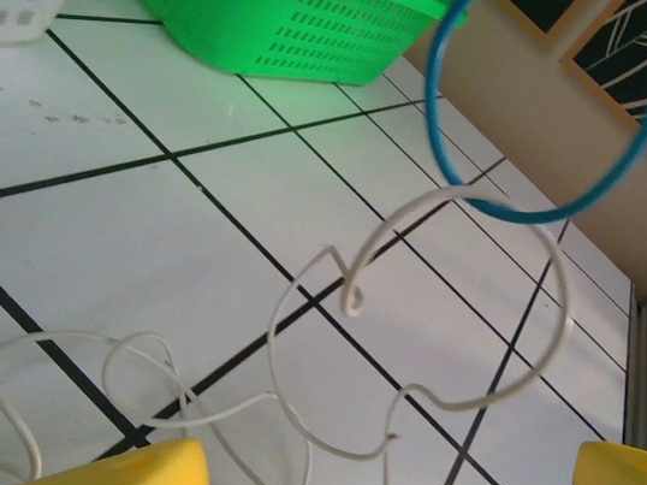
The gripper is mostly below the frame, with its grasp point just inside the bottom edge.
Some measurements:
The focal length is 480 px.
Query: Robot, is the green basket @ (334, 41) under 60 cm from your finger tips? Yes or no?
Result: yes
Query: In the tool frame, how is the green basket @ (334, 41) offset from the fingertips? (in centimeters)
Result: The gripper should go 3.6 cm left, 8.2 cm up and 29.4 cm forward.
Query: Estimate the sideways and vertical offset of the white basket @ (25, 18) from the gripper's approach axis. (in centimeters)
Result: To line the gripper up with the white basket @ (25, 18) in its own frame, it should move 15.2 cm left and 8.7 cm up.
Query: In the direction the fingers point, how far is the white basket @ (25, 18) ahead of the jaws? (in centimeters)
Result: 15.9 cm or so.
